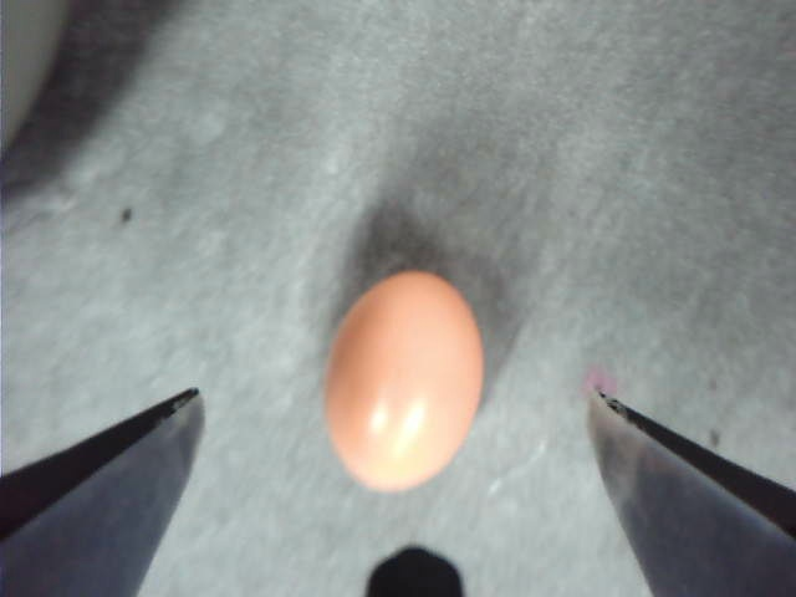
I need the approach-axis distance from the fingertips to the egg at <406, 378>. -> 12 mm from the fingertips.
